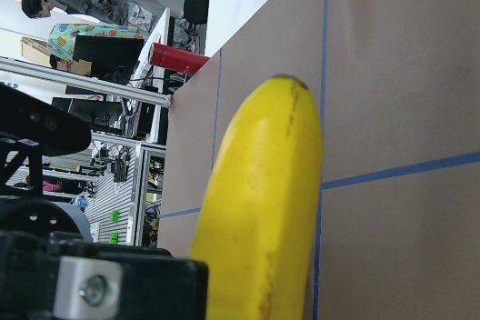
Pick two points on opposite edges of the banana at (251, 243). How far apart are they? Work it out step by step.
True span ≈ 3.9 cm
Edges: (196, 236), (311, 251)
Span in pixels = √((311 − 196)² + (251 − 236)²) = 116 px
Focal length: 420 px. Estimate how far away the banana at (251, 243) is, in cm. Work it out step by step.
Depth = focal length × true span / span in pixels = 420 × 3.9 / 116 = 14.1 cm
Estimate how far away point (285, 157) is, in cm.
14.0
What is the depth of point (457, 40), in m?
0.429
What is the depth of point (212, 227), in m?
0.141
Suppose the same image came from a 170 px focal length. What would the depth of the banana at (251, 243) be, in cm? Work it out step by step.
Depth = focal length × true span / span in pixels = 170 × 3.9 / 116 = 5.7 cm
